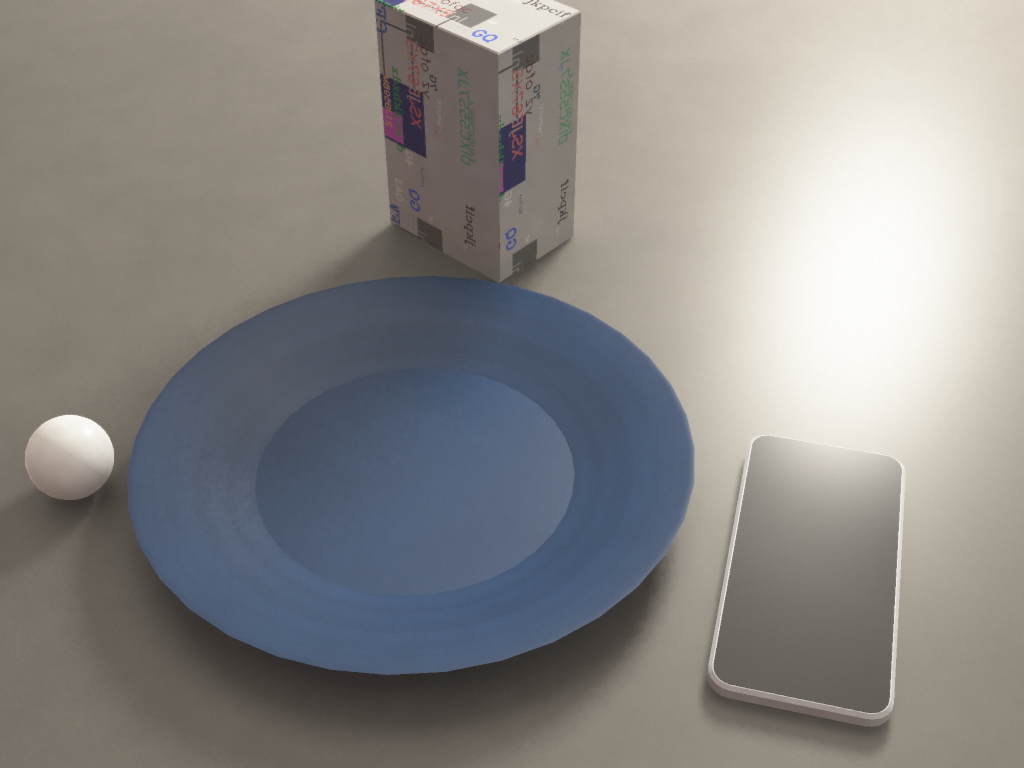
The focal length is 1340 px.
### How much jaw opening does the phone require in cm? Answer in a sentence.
I'd estimate 7.5 centimetres.

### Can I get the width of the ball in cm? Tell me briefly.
roughly 3.9 centimetres

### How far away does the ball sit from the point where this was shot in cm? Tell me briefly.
Around 61.1 centimetres.

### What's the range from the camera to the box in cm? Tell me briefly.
Estimated at 70.5 centimetres.

